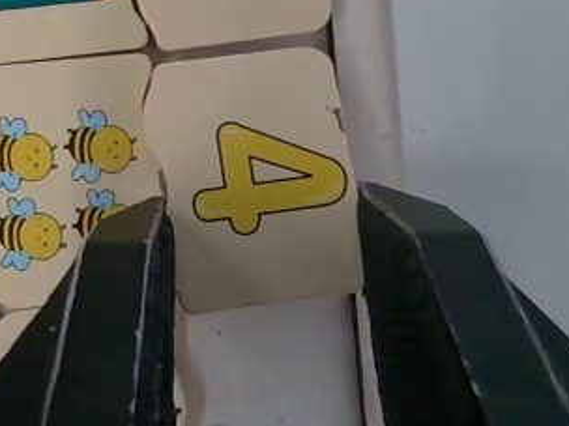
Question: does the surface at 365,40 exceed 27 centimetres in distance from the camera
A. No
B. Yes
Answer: A. No

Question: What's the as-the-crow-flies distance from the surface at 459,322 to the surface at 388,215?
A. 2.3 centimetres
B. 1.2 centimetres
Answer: A. 2.3 centimetres

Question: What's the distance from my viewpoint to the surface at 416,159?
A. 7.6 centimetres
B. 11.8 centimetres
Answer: B. 11.8 centimetres

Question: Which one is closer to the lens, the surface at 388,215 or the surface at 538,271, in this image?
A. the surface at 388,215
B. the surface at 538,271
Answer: A. the surface at 388,215

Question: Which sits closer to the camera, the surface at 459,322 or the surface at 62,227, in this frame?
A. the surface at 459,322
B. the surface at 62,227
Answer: A. the surface at 459,322

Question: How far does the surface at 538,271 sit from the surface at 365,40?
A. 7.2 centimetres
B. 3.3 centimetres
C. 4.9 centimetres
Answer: C. 4.9 centimetres

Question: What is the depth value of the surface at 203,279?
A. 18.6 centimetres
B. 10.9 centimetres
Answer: B. 10.9 centimetres

